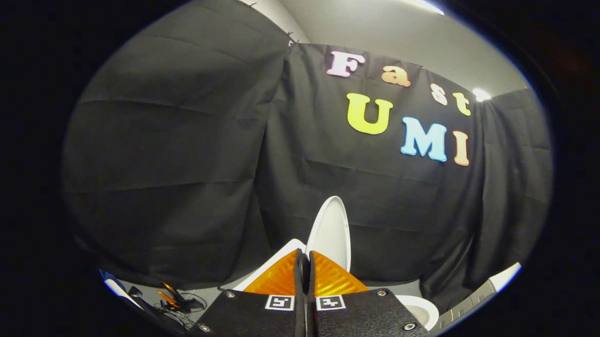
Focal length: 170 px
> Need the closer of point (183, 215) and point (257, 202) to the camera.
point (183, 215)
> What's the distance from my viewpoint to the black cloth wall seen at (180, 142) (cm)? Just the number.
56.6
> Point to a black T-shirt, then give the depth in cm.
no black T-shirt in this image
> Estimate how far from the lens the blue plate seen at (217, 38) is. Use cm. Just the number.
blue plate not visible
